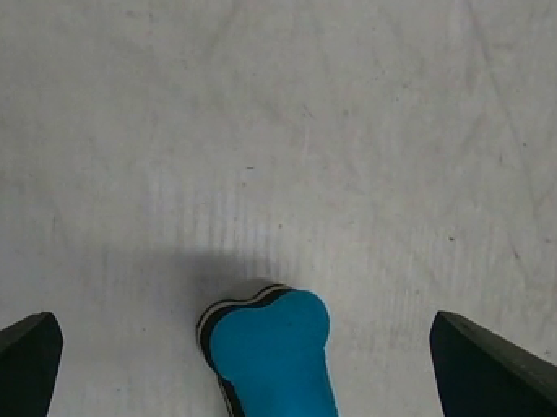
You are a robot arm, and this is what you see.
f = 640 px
[request] Estimate the distance from the camera to point [254, 288].
1: 21 centimeters 2: 4 centimeters 3: 8 centimeters 4: 13 centimeters
[reply] 1: 21 centimeters
[request] For this image, determine the depth of the eraser at [283, 408].
1: 19 centimeters 2: 10 centimeters
[reply] 1: 19 centimeters
[request] Guess how far point [192, 195] is from the lens.
1: 20 centimeters 2: 13 centimeters
[reply] 1: 20 centimeters
[request] How far does the camera sit from point [332, 258]?
1: 48 centimeters 2: 5 centimeters 3: 22 centimeters 4: 10 centimeters
[reply] 3: 22 centimeters
[request] What's the depth of point [202, 320] in this frame?
1: 37 centimeters 2: 20 centimeters
[reply] 2: 20 centimeters
[request] Which lies at the greater depth: point [93, 13] or point [403, 33]?
1: point [403, 33] 2: point [93, 13]
[reply] 1: point [403, 33]
